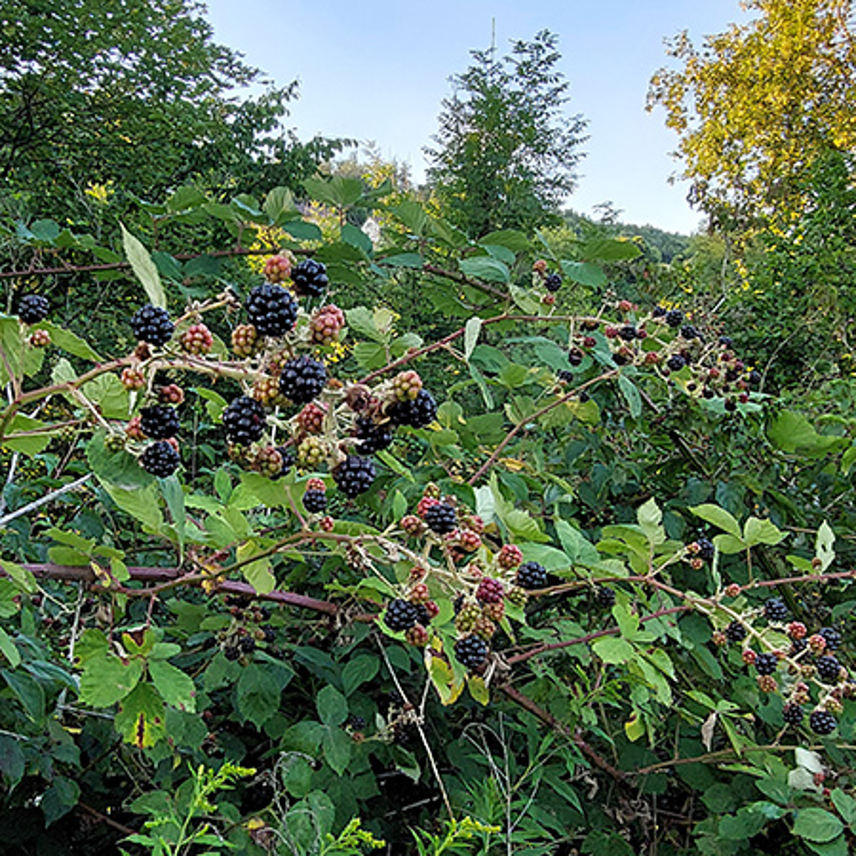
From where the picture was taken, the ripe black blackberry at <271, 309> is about 0.389 meters away.
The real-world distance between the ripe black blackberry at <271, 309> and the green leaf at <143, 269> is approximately 0.062 meters.
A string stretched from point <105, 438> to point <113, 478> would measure 0.018 meters.
